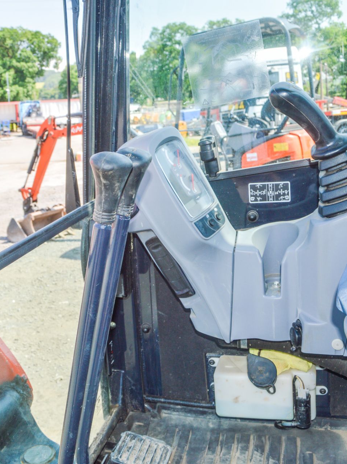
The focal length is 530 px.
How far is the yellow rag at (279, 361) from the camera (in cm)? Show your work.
Endpoints: (248, 350), (312, 365)
Physical span ≈ 23.0 cm
Apparent span = sqrt((312 - 248)^2 + (365 - 350)^2) = 66 px
Depth = focal length * physical span / apparent span = 530 * 23.0 / 66 = 184.7 cm
